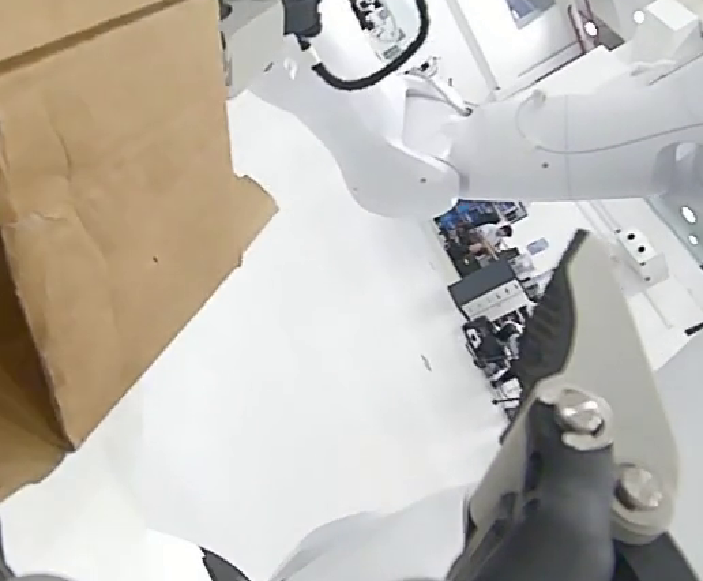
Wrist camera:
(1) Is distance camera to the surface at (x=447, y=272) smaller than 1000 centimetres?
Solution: Yes
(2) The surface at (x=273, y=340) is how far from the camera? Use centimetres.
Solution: About 284.4 centimetres
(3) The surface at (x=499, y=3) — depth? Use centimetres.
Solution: About 584.3 centimetres
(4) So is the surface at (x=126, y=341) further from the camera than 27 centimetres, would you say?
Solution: No
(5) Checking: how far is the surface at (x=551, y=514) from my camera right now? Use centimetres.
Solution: About 7.9 centimetres
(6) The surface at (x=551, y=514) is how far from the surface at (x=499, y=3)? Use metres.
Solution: About 6.442 metres
